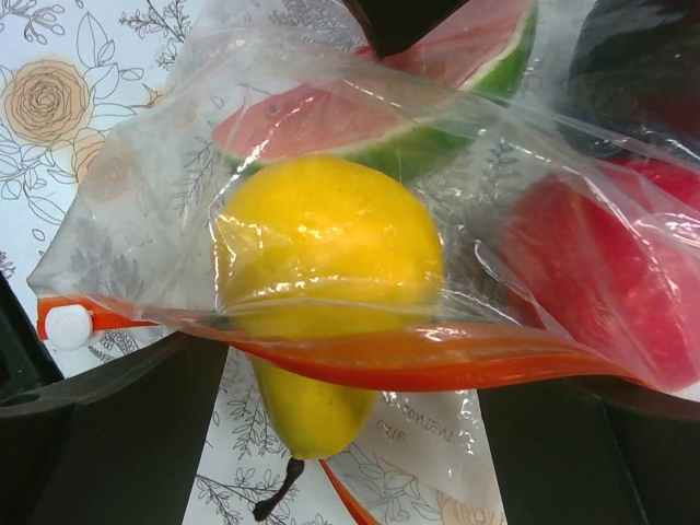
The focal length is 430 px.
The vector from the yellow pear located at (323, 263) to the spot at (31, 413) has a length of seventy-two millimetres.
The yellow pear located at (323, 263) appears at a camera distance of one hundred eighteen millimetres.
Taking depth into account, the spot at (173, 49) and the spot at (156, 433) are one hundred sixty-nine millimetres apart.
